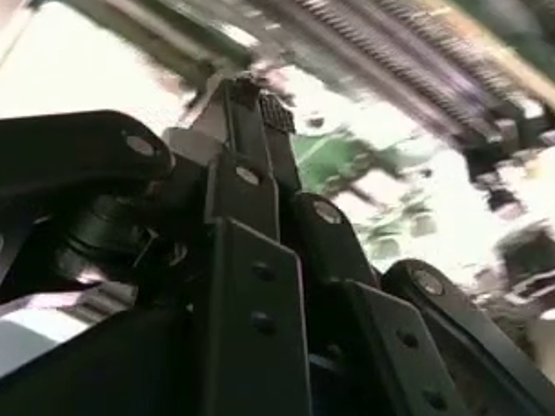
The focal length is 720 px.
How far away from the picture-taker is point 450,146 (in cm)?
17.1

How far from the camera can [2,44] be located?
0.150 metres

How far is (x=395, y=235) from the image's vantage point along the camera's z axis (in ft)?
0.646

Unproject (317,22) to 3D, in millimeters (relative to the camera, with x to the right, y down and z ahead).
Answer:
(8, -38, 149)

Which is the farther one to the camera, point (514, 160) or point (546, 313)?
point (546, 313)

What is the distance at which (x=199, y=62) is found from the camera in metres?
0.155

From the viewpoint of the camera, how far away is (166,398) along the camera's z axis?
0.077 metres

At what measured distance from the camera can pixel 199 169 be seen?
4.87 inches

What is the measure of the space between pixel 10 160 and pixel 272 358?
0.043 metres

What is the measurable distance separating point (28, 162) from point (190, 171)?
0.033 meters

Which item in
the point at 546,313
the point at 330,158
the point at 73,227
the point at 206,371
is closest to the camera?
the point at 206,371

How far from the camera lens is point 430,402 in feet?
0.293

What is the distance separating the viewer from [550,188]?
0.521ft

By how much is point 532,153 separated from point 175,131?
7.5 centimetres

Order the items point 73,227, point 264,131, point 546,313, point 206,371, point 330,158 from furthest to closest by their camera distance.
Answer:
point 546,313 > point 330,158 > point 264,131 > point 73,227 > point 206,371

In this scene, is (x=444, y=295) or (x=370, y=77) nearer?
(x=444, y=295)

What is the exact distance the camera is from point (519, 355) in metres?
0.118

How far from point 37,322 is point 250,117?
0.123 m

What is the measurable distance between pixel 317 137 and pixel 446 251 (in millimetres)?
53

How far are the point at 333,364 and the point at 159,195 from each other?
3.6 centimetres

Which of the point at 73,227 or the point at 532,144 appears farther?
the point at 532,144

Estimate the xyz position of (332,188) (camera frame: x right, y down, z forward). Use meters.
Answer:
(0.013, -0.005, 0.183)

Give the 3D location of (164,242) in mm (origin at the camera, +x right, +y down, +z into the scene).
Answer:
(-18, 5, 113)
